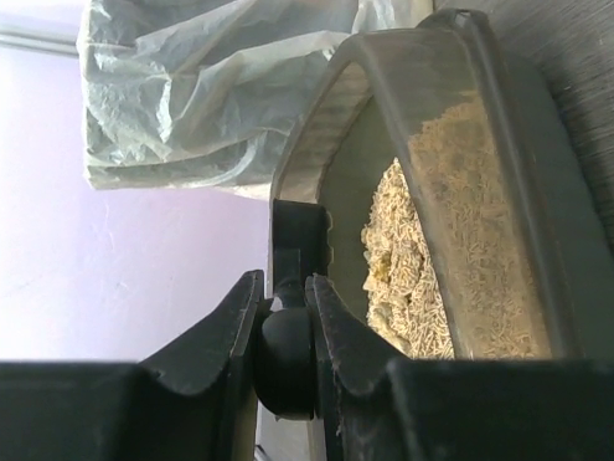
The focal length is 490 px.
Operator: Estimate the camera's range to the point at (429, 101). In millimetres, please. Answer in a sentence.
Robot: Relative to the camera, the point at (429, 101) sits at a depth of 233 mm.
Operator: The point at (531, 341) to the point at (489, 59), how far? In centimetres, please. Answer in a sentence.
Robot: From the point at (531, 341) to the point at (489, 59) it is 13.3 cm.
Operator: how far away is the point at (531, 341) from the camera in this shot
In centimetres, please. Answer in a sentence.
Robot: The z-distance from the camera to the point at (531, 341) is 18.9 cm.
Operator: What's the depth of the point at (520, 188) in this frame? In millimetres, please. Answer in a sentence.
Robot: The estimated depth of the point at (520, 188) from the camera is 207 mm.
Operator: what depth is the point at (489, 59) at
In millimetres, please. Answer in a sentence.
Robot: From the lens, the point at (489, 59) is about 235 mm away.
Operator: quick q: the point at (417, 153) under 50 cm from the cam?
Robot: Yep
